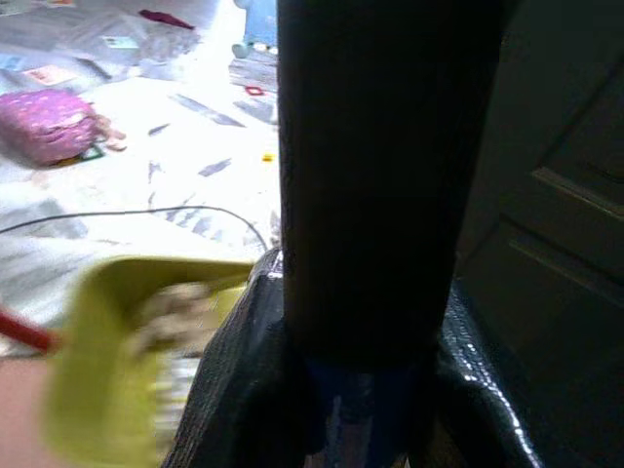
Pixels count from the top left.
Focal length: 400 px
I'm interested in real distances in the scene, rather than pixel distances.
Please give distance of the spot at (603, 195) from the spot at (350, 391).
54.0 cm

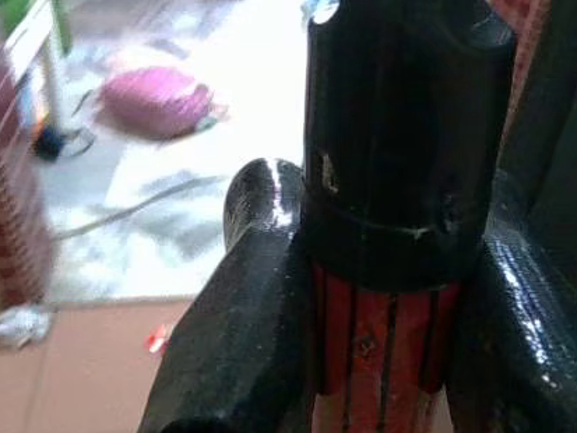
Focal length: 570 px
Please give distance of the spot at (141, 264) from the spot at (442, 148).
121.5 cm

